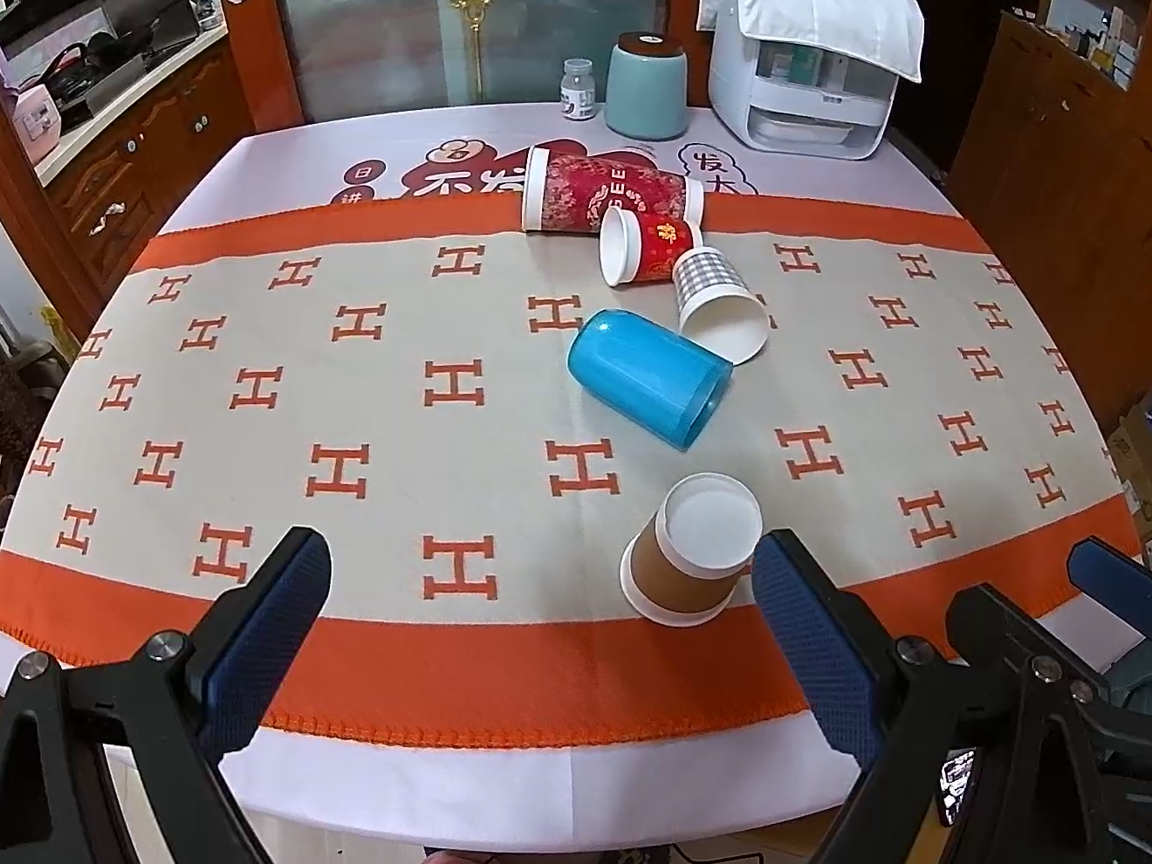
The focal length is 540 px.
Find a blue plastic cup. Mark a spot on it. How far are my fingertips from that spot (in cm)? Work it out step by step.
Where the fingertips would meet: at (533, 527), depth ~ 13.1 cm
Blue plastic cup: at (651, 375), depth ~ 35.6 cm
Ahead = object depth - fingertip depth = 35.6 - 13.1 = 22.5 cm
Right of the fingertips ~ 7.9 cm
Down from the fingertips ~ -4.3 cm
Total distance = sqrt(ahead**2 + right**2 + down**2) = sqrt(22.5**2 + 7.9**2 + (-4.3)**2) = 24.2 cm
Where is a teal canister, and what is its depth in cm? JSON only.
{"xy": [647, 84], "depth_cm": 61.9}
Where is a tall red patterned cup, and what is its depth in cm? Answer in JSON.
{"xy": [569, 190], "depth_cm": 48.2}
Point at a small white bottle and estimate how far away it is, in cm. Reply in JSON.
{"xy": [579, 84], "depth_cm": 68.6}
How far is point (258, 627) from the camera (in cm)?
8.1
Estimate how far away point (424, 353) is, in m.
0.446
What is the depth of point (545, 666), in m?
0.291
